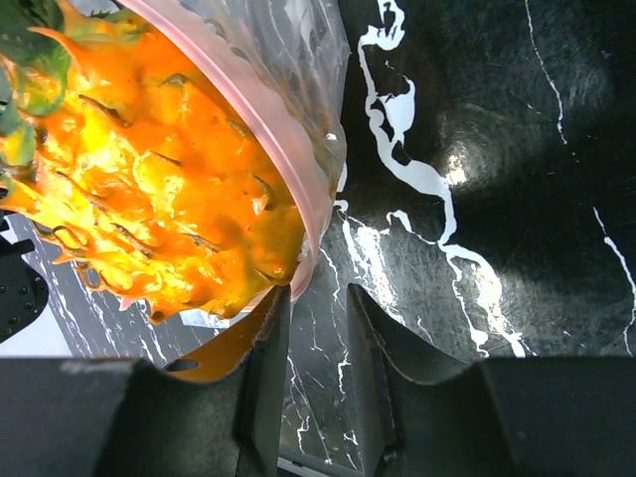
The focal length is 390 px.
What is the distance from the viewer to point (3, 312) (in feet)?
0.915

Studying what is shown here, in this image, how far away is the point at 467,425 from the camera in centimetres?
3.9

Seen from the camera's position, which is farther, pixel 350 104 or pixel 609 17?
pixel 350 104

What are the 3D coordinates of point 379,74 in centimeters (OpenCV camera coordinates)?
(2.2, -6.6, 15.2)

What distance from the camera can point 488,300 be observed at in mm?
155

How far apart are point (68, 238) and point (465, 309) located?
0.152 m

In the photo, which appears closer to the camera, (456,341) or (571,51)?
(571,51)

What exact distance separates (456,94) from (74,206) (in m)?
0.133

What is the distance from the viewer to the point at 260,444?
0.083 m

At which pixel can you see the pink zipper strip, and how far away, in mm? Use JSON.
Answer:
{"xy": [283, 140], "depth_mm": 110}

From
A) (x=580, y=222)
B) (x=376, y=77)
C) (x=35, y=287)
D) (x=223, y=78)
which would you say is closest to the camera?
(x=223, y=78)

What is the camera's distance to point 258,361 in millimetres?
81

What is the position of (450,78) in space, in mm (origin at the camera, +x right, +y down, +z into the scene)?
(45, -58, 136)

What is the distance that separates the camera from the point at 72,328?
602 mm

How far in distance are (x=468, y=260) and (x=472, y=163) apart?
39 millimetres

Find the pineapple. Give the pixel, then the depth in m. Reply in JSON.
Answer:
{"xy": [149, 189], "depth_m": 0.113}

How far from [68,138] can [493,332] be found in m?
0.165

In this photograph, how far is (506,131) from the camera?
0.429 feet

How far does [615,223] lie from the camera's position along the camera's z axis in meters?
0.120
